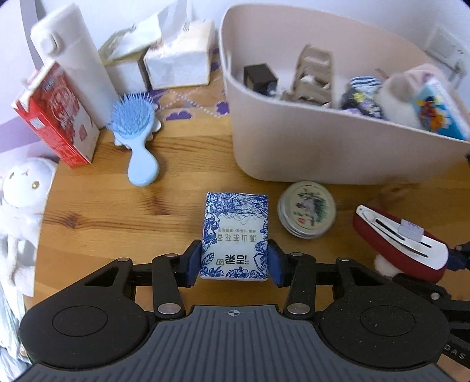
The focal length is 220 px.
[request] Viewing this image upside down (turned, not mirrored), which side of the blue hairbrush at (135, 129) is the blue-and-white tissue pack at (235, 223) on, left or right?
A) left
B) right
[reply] A
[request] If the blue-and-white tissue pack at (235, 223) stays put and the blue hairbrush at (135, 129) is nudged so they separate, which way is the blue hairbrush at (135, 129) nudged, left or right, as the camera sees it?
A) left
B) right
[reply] A
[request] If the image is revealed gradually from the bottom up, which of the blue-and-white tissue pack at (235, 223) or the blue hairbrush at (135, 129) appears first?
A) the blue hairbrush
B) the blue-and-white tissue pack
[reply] B
